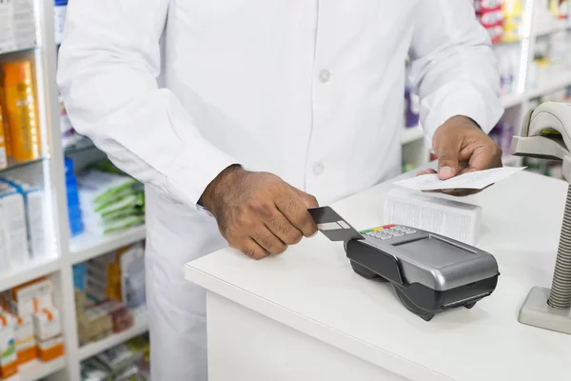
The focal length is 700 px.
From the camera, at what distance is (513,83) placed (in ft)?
11.8

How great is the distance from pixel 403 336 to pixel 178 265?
0.74m

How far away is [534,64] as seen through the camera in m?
3.78

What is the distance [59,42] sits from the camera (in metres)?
1.88

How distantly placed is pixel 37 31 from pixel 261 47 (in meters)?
0.73

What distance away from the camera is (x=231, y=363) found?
3.57 ft

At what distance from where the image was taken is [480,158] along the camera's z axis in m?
1.33

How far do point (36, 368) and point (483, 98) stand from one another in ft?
4.72

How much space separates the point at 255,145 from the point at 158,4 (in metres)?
0.33

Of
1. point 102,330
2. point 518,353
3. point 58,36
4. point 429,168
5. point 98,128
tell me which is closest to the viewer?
point 518,353

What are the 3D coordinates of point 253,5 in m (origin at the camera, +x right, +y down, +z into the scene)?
(-0.06, -0.35, 1.34)

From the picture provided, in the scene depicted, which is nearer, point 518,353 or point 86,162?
point 518,353

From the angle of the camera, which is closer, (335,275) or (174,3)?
(335,275)

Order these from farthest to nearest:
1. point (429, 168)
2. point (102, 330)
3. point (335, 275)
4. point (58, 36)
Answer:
point (102, 330) > point (58, 36) > point (429, 168) > point (335, 275)

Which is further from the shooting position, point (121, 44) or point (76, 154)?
point (76, 154)

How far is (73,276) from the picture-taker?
2152mm

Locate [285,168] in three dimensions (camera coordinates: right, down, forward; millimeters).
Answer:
(-1, -46, 1451)

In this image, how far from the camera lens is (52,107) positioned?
6.06 feet

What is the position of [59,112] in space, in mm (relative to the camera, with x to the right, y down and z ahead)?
(-602, -207, 1868)

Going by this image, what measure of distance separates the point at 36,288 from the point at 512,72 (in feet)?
8.46

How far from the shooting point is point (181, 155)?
1.20 meters

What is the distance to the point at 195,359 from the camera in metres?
1.56

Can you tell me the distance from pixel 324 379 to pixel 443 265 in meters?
0.23
